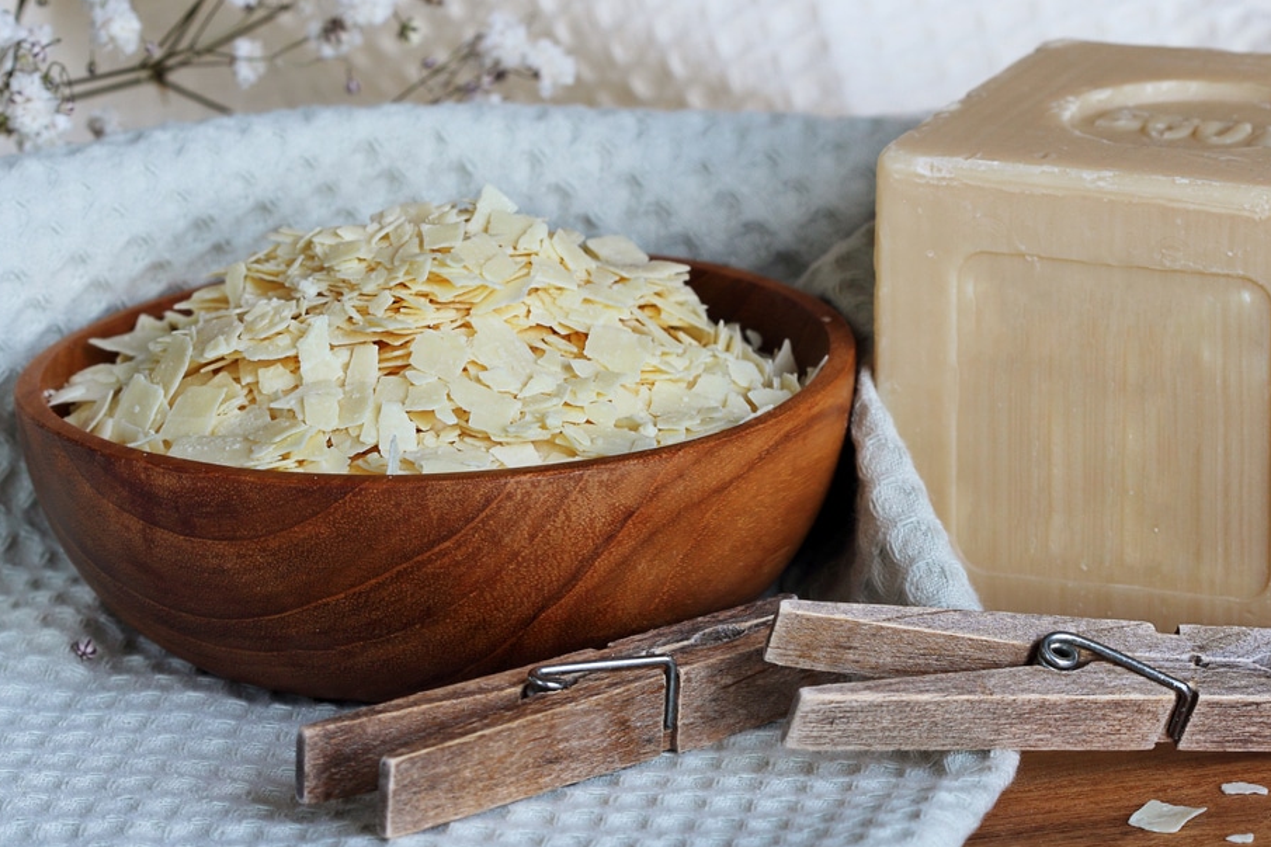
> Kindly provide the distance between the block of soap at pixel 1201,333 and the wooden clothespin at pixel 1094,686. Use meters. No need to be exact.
Approximately 0.05 m
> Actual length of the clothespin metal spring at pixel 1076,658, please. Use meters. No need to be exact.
Approximately 0.02 m
